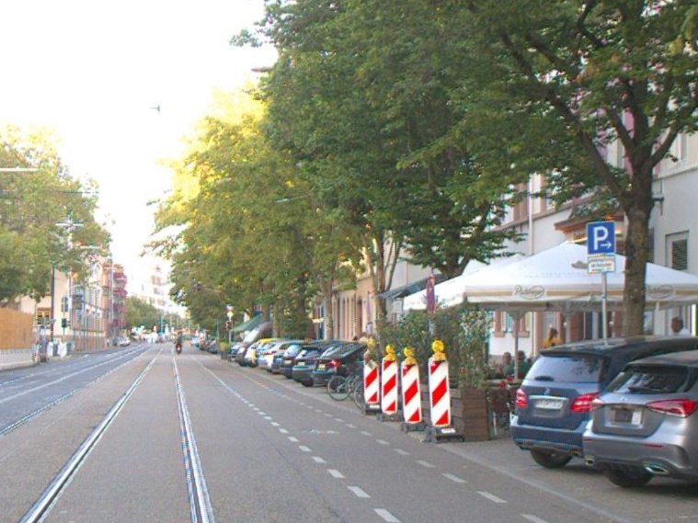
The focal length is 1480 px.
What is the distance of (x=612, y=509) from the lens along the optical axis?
14.4m

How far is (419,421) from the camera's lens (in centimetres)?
2647

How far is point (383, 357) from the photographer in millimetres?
31701

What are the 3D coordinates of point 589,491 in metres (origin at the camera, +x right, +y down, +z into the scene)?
(2.53, 2.32, 15.92)

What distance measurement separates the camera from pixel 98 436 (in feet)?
76.0

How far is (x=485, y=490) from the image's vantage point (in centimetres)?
1602

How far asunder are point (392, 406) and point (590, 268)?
9.57 meters

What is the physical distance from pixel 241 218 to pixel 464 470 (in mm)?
39341

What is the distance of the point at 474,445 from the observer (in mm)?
22197

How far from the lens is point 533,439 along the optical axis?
1804cm

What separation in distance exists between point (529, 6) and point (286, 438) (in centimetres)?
768

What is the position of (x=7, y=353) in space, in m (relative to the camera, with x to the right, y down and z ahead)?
(-17.58, 4.51, 75.34)

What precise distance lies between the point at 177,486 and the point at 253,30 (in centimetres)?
2109

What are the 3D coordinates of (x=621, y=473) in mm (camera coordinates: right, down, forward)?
(2909, 2183, 16307)

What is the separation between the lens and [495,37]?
794 inches

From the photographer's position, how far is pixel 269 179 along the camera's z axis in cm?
5672

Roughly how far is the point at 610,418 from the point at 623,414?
154 mm
